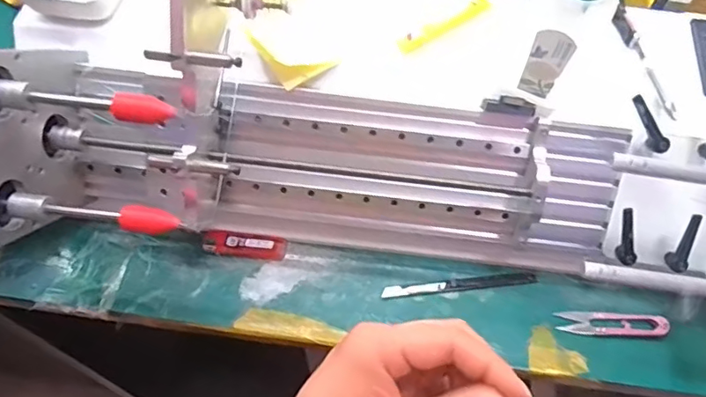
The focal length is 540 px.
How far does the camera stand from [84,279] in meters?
0.521

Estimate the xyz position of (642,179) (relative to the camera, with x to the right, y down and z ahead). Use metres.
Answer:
(0.252, -0.016, 0.449)

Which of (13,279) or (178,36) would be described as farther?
(13,279)

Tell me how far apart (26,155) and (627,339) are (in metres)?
0.535

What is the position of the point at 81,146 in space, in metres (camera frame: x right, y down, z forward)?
(-0.226, -0.042, 0.478)

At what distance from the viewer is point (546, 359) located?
46.9 centimetres

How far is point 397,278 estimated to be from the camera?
0.516 meters

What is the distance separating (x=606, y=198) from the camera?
47.6 cm

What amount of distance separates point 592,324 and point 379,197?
230mm

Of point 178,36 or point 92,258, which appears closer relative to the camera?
point 178,36

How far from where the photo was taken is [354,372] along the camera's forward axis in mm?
267

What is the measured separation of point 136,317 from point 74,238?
4.48 inches

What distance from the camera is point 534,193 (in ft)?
1.409

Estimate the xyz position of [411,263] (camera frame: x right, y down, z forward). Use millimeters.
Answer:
(60, 66, 530)

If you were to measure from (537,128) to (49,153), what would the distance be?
16.15 inches

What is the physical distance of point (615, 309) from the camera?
0.491 meters

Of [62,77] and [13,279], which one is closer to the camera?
[62,77]

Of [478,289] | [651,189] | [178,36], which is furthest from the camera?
[478,289]

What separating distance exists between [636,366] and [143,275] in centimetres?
46.6

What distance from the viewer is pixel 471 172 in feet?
1.542

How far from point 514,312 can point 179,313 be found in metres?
0.314

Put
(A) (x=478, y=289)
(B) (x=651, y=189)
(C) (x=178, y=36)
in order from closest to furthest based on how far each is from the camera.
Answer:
(C) (x=178, y=36) → (B) (x=651, y=189) → (A) (x=478, y=289)

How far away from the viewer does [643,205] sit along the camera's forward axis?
0.455m
